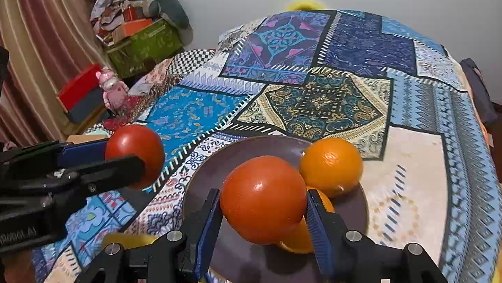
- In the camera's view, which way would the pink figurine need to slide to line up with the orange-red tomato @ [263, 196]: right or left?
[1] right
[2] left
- [1]
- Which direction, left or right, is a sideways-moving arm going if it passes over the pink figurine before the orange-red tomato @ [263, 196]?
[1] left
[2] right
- [2]
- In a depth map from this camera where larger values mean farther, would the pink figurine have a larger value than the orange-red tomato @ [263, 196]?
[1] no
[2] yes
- [2]
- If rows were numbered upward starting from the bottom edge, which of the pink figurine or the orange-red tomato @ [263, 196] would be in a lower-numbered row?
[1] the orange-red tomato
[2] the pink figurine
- [1]
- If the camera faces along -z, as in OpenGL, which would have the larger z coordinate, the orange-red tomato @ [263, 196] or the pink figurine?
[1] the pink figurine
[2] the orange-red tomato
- [2]
